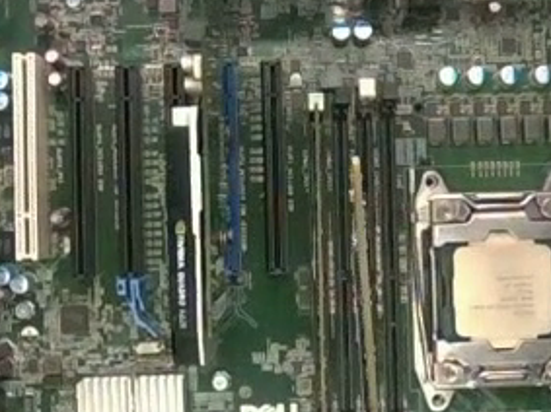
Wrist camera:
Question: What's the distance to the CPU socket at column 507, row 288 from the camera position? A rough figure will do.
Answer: Around 32 cm

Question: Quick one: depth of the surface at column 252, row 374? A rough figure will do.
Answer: Around 34 cm

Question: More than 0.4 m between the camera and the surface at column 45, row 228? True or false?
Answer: False

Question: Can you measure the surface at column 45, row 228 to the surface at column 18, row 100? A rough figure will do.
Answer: Around 5 cm

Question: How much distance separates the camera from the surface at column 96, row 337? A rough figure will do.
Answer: Around 34 cm

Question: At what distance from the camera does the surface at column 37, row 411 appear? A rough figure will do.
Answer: Around 34 cm

